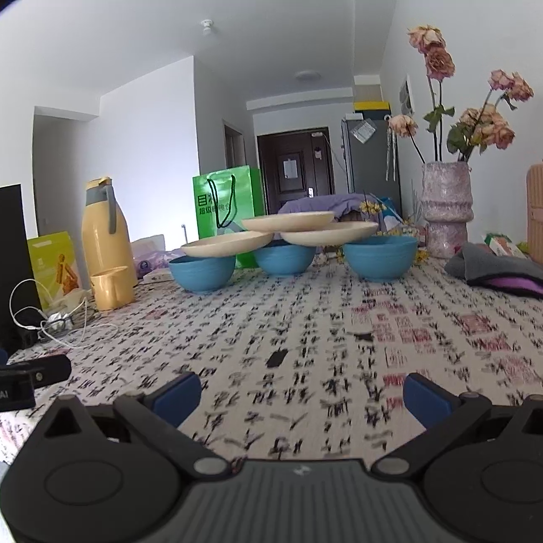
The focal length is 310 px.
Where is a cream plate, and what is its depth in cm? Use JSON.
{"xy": [238, 242], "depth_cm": 52.4}
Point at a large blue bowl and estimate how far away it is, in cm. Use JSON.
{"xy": [280, 259], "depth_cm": 61.7}
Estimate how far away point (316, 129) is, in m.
4.431
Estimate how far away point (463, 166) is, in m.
0.611
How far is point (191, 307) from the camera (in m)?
0.514
